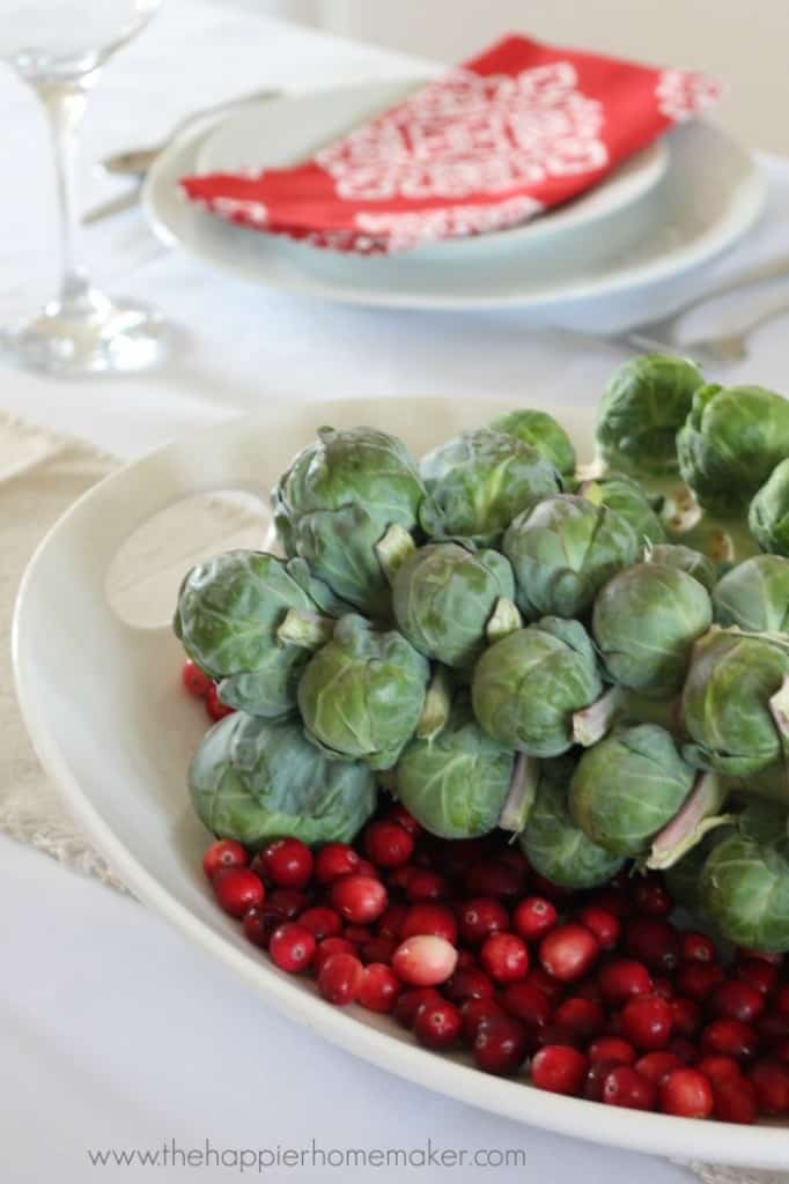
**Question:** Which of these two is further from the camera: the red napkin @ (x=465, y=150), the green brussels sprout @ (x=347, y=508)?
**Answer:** The red napkin.

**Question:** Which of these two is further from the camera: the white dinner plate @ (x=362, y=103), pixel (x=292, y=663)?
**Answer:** The white dinner plate @ (x=362, y=103).

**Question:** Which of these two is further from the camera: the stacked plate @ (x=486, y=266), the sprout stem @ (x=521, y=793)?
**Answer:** The stacked plate.

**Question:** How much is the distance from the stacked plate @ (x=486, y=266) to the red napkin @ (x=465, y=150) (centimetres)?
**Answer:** 9.3 centimetres

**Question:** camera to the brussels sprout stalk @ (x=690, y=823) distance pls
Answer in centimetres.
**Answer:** 61.4 centimetres, roughly.

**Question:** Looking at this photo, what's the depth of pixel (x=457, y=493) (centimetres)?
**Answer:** The camera is 64.4 centimetres from pixel (x=457, y=493).

